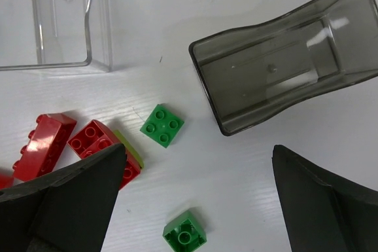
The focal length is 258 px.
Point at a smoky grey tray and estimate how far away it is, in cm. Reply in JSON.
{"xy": [286, 61], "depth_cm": 27.3}
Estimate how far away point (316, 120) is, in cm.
27.8
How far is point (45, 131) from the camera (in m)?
0.229
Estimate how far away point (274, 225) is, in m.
0.280
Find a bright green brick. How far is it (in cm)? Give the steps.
Position in the image: (162, 126)
Edge pixels: (152, 139), (171, 112)
Size in the image = √((171 − 152)² + (139 − 112)²) = 33 px
Actual size ≈ 3.2 cm
Depth = focal length × actual size ÷ size in the image = 258 × 3.2 ÷ 33 = 25.0 cm
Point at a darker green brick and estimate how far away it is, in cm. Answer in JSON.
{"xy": [184, 233], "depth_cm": 26.0}
